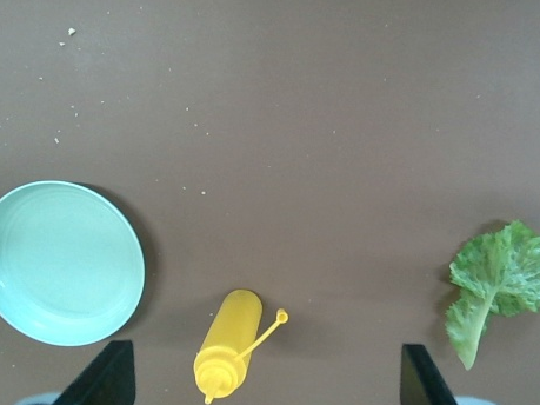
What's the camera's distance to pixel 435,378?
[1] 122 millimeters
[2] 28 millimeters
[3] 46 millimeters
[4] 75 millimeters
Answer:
1
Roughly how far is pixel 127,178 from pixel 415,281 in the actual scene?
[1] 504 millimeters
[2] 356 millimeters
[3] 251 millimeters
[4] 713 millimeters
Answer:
2
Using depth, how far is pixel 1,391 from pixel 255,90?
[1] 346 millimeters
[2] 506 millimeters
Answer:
2
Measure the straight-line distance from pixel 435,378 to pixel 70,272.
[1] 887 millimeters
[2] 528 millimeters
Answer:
2
